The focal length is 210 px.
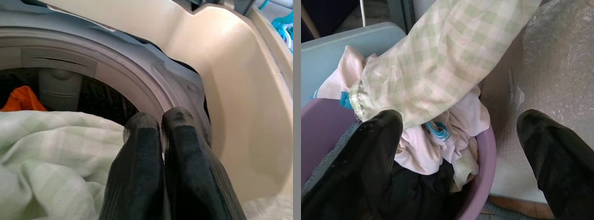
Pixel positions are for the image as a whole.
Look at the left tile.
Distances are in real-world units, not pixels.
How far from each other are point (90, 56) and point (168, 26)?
0.16m

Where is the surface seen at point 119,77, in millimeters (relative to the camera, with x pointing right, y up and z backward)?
(-54, 63, -402)

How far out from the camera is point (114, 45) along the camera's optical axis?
36.5cm

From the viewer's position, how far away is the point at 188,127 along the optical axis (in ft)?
0.23

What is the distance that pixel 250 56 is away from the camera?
0.25 m

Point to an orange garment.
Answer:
(22, 99)

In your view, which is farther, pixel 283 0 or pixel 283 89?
pixel 283 0

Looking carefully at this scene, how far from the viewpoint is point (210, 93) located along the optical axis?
0.30 metres

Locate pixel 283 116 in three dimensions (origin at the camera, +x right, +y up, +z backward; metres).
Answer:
(0.125, -0.006, -0.188)

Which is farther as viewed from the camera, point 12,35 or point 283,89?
point 12,35

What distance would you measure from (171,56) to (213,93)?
0.294 feet

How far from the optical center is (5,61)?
0.35m

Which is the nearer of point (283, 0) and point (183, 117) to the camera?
point (183, 117)

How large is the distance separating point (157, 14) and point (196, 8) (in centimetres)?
5.5

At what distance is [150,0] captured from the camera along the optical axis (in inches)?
10.87

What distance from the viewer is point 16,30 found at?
1.054ft

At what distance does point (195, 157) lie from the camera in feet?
0.20

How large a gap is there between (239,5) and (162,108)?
195mm
